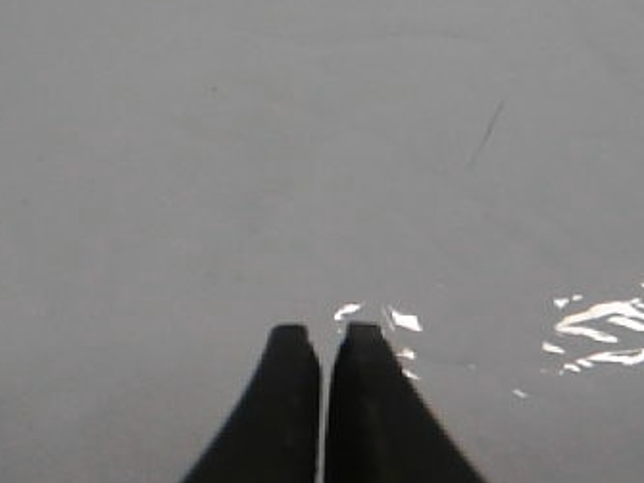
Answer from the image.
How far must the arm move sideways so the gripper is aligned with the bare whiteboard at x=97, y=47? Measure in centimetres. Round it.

Left by 5 centimetres.

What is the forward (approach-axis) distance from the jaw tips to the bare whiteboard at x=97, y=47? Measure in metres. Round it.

0.11 metres.

